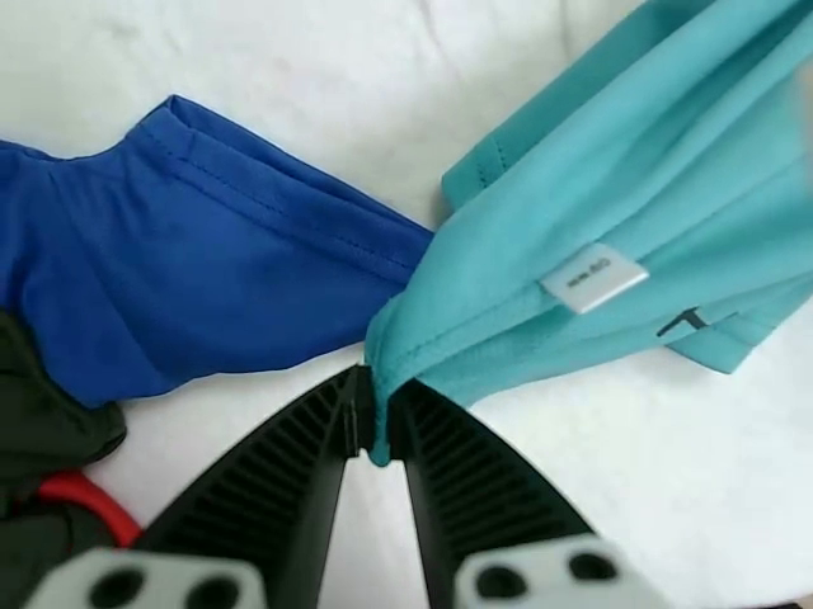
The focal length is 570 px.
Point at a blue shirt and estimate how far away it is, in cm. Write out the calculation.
Pixel: (191, 267)
Opposite edges: (180, 96), (237, 372)
Size in the image = √((237 - 180)² + (372 - 96)²) = 282 px
Physical size ≈ 8.9 cm
Distance from the camera = focal length · physical size / size in the image = 570 · 8.9 / 282 = 18.0 cm
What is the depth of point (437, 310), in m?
0.13
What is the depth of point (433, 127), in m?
0.17
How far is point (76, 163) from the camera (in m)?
0.18
